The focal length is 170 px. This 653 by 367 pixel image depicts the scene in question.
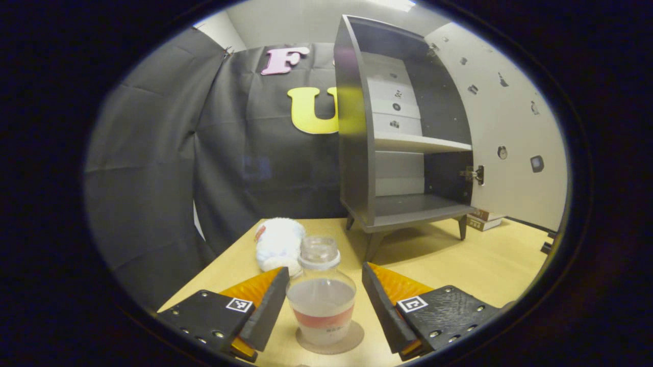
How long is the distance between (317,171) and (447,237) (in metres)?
0.648

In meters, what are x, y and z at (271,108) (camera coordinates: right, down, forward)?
(-0.276, -0.457, 0.712)

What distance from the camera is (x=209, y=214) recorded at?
2.280ft

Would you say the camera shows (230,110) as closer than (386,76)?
No

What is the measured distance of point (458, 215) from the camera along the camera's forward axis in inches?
13.09

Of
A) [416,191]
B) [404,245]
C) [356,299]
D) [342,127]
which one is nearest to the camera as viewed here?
[356,299]

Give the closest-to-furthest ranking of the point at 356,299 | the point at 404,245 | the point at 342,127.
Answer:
the point at 356,299 < the point at 404,245 < the point at 342,127

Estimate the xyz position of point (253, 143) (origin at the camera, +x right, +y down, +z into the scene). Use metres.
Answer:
(-0.351, -0.238, 0.717)

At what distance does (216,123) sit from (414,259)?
107.8 cm

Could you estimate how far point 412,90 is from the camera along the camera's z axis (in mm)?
582

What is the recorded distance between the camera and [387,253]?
0.420 m

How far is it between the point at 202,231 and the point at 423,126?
4.222 ft

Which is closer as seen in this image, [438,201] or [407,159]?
[438,201]

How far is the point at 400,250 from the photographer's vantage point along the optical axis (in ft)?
1.385

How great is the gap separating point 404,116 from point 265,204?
801mm

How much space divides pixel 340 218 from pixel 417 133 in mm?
597

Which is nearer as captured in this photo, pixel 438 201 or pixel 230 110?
pixel 438 201

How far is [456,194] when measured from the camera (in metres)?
0.437

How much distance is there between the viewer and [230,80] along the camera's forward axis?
2.145ft

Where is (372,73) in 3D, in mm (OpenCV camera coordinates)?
(219, -599, 561)

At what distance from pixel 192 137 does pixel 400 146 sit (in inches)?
37.74

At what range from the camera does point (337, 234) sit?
0.593 metres

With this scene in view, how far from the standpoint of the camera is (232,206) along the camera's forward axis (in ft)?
2.362
